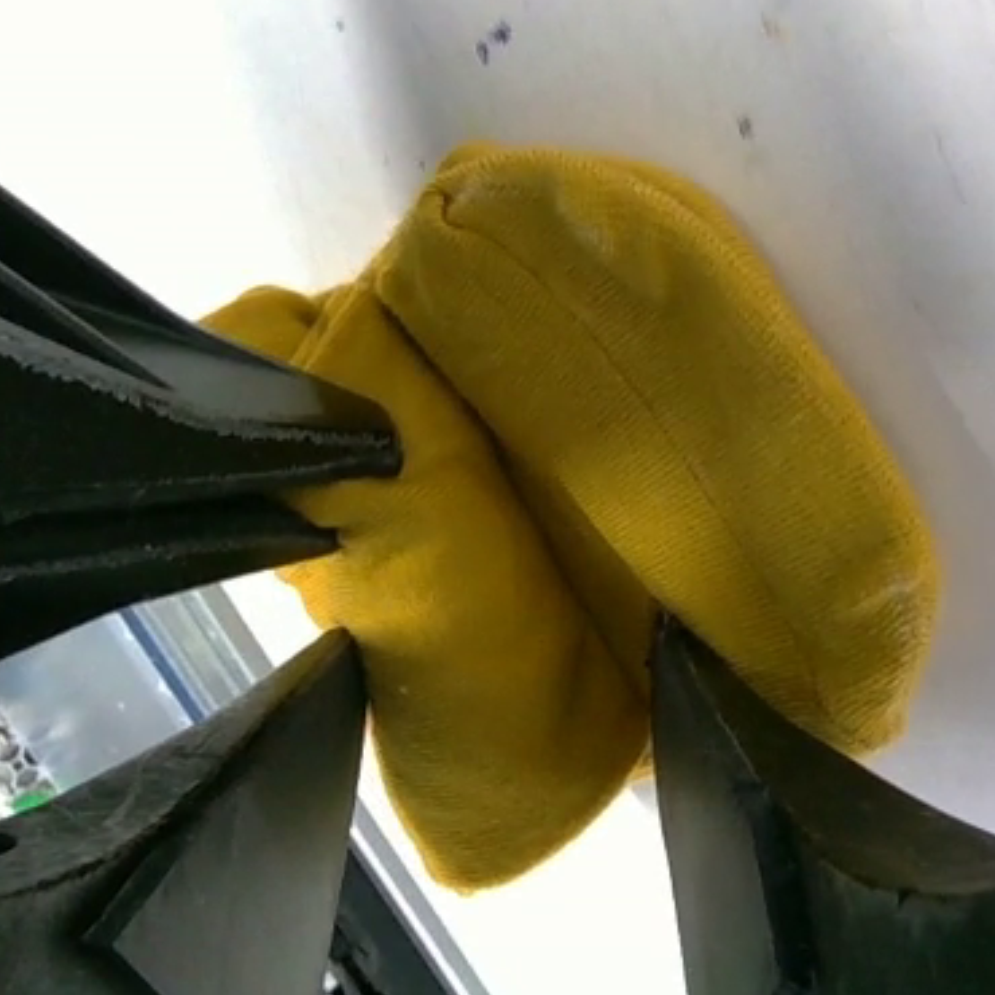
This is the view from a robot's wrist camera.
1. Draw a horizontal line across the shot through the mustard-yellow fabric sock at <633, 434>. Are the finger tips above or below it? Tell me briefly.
In the shot, the finger tips are below the mustard-yellow fabric sock at <633, 434>.
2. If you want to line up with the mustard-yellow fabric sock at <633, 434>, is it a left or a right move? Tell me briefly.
It's right for the mustard-yellow fabric sock at <633, 434>.
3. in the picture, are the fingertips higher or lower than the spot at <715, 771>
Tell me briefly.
The fingertips are higher in the picture.
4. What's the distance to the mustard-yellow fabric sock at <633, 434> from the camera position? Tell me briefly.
Close to 0.120 m.
